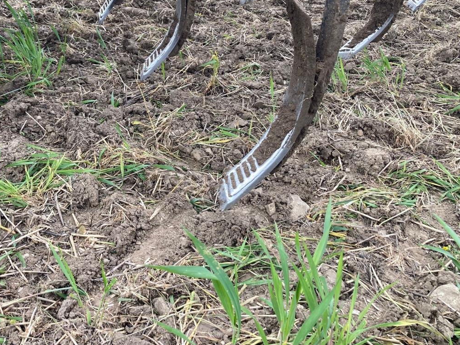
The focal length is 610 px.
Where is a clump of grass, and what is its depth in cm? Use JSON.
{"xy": [26, 50], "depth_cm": 186.5}
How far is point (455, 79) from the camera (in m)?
1.818
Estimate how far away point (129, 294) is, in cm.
124.3
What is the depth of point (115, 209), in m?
1.427
